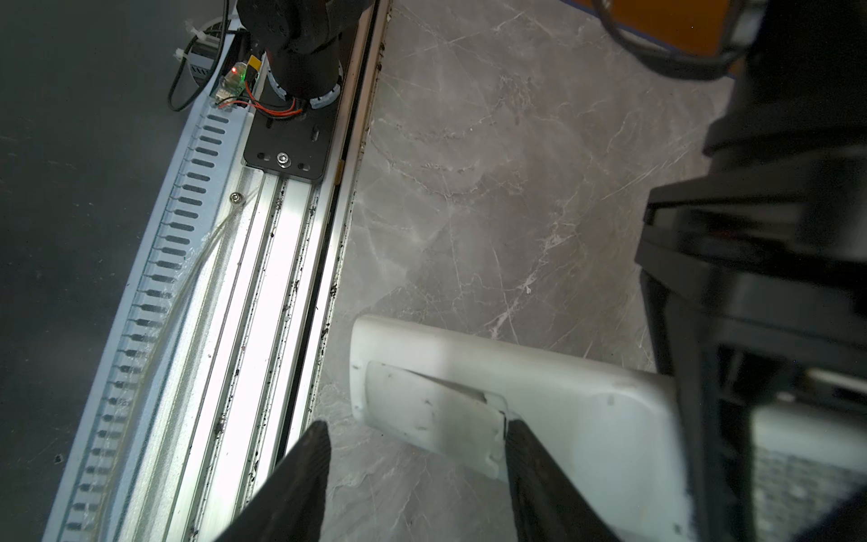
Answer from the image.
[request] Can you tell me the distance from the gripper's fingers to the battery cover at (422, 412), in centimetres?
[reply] 2
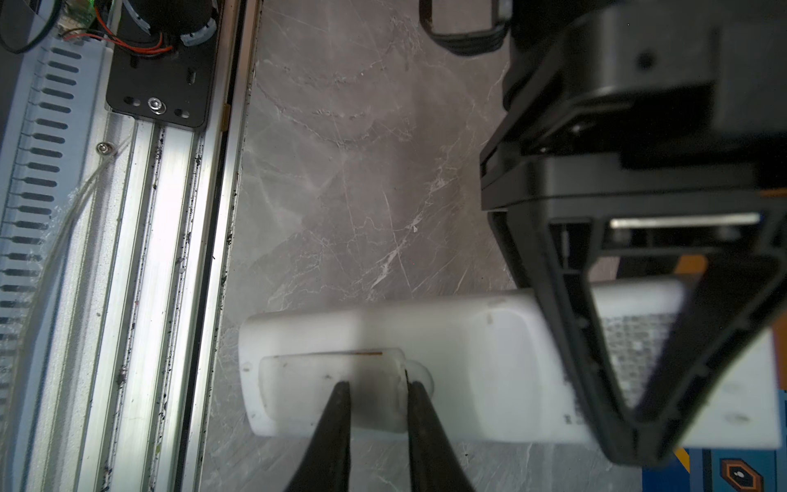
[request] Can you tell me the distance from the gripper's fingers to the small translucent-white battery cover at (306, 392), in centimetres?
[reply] 3
